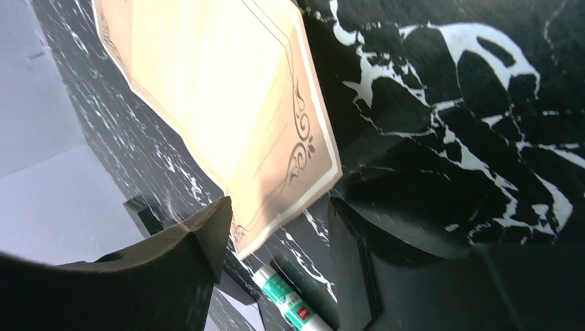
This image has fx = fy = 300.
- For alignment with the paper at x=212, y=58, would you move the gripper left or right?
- left
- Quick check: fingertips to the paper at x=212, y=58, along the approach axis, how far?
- 7.8 centimeters
